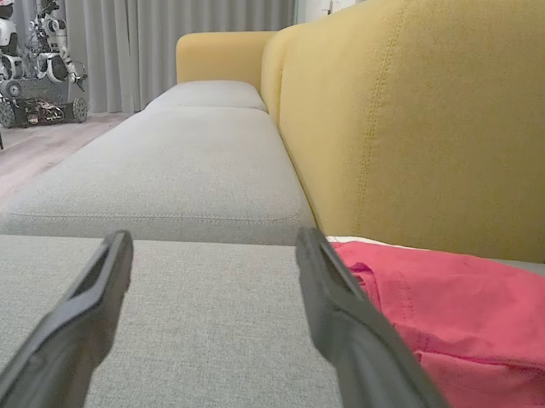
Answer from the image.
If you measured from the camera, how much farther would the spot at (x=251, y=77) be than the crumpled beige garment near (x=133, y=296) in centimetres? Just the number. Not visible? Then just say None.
None
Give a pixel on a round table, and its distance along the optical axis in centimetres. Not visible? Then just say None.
None
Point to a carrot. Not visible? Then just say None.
None
Work out how far the red garment near (x=504, y=350) is from the camera's viewpoint. In centimetres, please. Just the number. Not visible? Then just say None.
22.4
